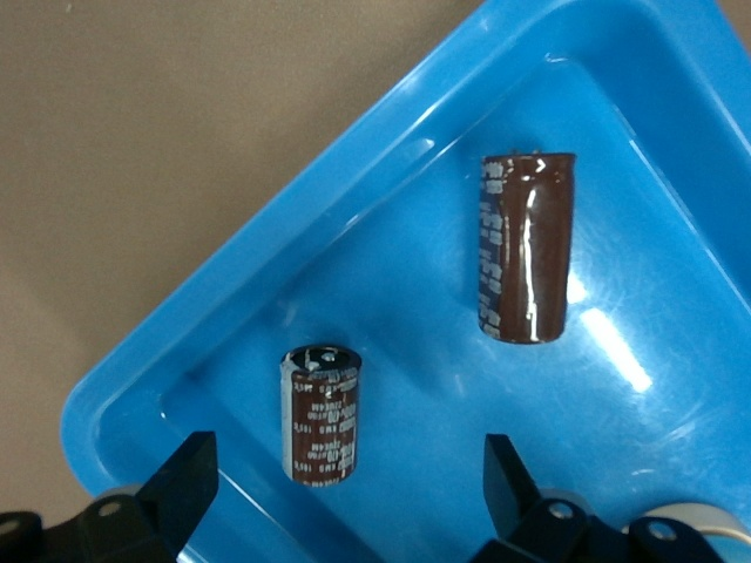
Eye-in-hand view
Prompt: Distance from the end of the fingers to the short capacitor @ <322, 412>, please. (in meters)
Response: 0.022

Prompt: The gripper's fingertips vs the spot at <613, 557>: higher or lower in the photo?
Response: higher

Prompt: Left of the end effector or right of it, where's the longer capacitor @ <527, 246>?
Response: right

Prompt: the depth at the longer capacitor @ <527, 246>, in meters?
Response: 0.139

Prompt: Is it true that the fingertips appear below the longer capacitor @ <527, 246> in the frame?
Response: yes

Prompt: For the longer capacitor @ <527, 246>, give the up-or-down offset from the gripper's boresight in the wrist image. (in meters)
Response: up 0.076

